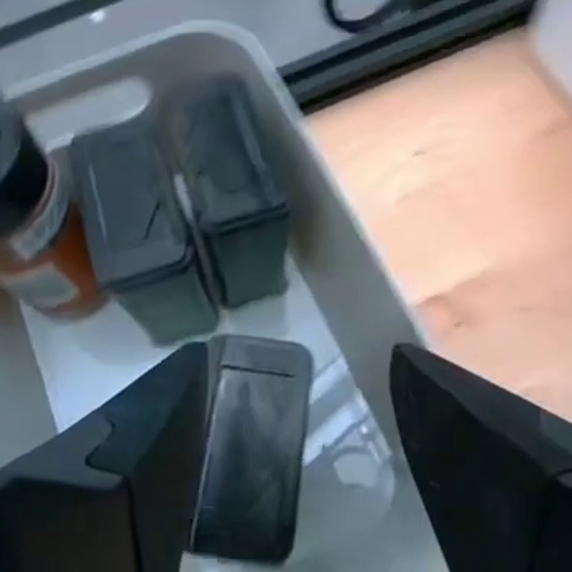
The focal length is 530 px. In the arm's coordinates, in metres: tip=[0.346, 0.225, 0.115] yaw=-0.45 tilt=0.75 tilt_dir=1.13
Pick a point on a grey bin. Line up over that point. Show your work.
Grey bin: pixel (357, 293)
Spot straight below the gripper: (287, 403)
Error right in the image: about 0.027 m
Error up in the image: about 0.043 m
Image right, in the arm's axes = (cos(yaw), sin(yaw)) = (cos(-0.45), sin(-0.45)) = (0.900, -0.435)
Image up, in the arm's axes = (-sin(yaw), cos(yaw)) = (0.435, 0.900)
Move = error right * image right + error up * image up = 0.027 * (0.900, -0.435) + 0.043 * (0.435, 0.900) = (0.043, 0.027) m
Target = tip + move = (0.346, 0.225) + (0.043, 0.027) = (0.389, 0.252) m
Distance to move = sqrt(0.043^2 + 0.027^2) = 0.051 m
Lined up before the move (within 0.02 m)? 0.051 >= 0.02, so no
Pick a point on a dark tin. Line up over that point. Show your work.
Dark tin: pixel (252, 441)
Spot straight below the gripper: (287, 403)
Error right in the image: about -0.009 m
Error up in the image: about -0.009 m
Image right, in the arm's axes = (cos(yaw), sin(yaw)) = (cos(-0.45), sin(-0.45)) = (0.900, -0.435)
Image up, in the arm's axes = (-sin(yaw), cos(yaw)) = (0.435, 0.900)
Move = error right * image right + error up * image up = -0.009 * (0.900, -0.435) + (-0.009) * (0.435, 0.900) = (-0.012, -0.004) m
Target = tip + move = (0.346, 0.225) + (-0.012, -0.004) = (0.334, 0.221) m
Distance to move = sqrt((-0.012)^2 + (-0.004)^2) = 0.013 m
Lined up before the move (within 0.02 m)? 0.013 < 0.02, so yes
